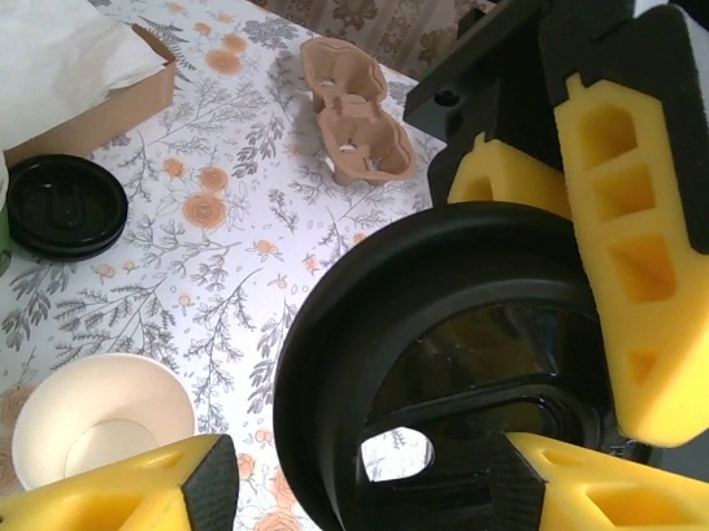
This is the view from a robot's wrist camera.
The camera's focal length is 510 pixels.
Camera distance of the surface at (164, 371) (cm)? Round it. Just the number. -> 29
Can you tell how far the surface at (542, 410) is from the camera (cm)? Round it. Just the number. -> 10
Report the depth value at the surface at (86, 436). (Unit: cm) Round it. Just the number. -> 35
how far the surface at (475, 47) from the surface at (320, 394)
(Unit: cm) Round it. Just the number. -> 9
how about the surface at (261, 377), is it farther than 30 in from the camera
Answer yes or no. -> No
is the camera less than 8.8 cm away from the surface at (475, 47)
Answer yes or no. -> No
